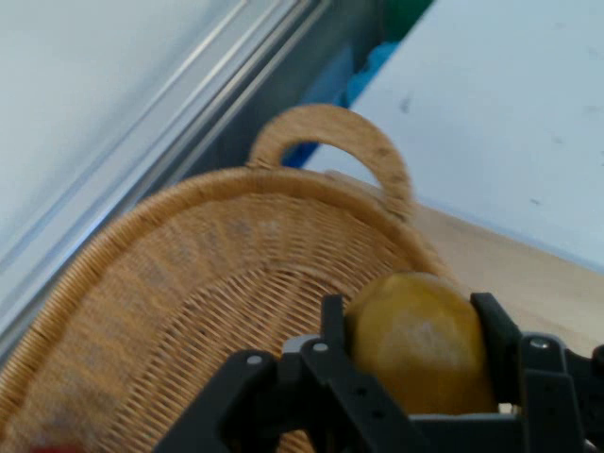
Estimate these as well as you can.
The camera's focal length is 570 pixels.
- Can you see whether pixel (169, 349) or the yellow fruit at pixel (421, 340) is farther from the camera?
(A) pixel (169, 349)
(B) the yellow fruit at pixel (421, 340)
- (A)
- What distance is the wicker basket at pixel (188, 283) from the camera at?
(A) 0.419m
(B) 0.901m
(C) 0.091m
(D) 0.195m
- (A)
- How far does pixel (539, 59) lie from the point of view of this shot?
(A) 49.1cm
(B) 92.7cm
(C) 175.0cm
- (A)
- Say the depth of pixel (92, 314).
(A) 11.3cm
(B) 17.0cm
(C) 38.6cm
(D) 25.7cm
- (C)
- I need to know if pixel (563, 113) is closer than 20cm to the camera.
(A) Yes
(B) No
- (B)
